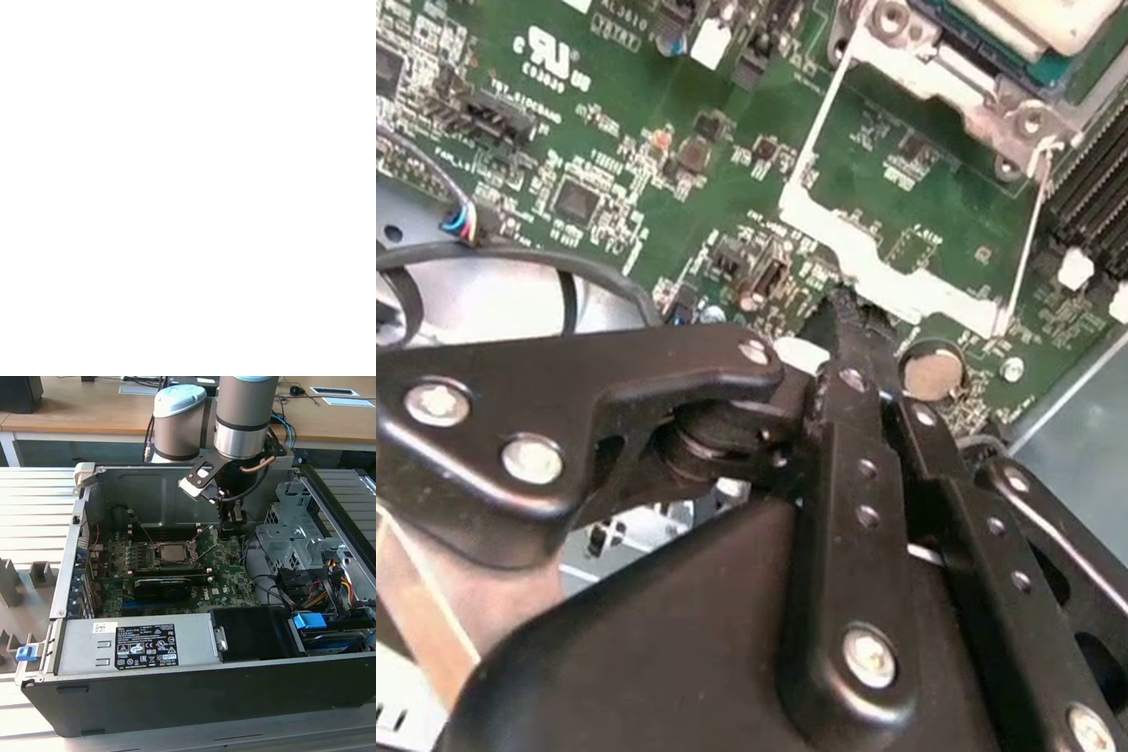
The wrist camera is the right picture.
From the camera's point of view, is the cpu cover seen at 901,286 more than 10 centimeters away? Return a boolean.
True
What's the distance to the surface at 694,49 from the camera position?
6.0 inches
